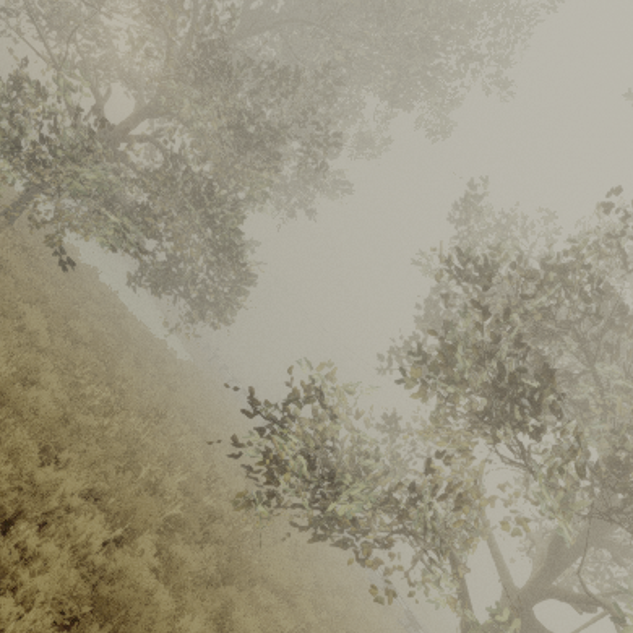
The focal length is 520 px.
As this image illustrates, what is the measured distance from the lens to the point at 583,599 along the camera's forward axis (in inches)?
321

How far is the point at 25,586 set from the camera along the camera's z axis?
417cm

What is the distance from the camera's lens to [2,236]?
1263cm

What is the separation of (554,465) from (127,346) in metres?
13.7

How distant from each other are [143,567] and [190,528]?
9.78 feet

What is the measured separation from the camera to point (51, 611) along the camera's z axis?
4409mm

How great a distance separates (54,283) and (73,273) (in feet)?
6.51

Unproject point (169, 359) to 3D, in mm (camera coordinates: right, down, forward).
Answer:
(-6148, 1933, 21656)

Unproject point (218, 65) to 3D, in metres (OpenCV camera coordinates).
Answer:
(-2.01, -4.99, 11.36)

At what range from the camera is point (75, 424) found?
26.6 feet

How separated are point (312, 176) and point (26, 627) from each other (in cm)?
1639

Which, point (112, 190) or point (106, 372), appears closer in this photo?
point (106, 372)

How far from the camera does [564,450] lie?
5519 mm

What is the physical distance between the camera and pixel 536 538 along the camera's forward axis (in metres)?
11.0

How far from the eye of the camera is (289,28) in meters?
18.1

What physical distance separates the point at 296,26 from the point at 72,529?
54.1 ft

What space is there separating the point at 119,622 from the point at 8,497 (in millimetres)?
1619

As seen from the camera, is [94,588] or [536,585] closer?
[94,588]

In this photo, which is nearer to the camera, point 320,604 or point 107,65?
point 320,604

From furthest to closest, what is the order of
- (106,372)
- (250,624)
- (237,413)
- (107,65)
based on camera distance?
1. (237,413)
2. (107,65)
3. (106,372)
4. (250,624)

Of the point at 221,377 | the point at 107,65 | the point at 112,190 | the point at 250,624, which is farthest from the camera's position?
the point at 221,377

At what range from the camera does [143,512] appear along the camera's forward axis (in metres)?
6.68

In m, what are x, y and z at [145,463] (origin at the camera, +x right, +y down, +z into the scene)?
(-2.97, 2.59, 8.75)
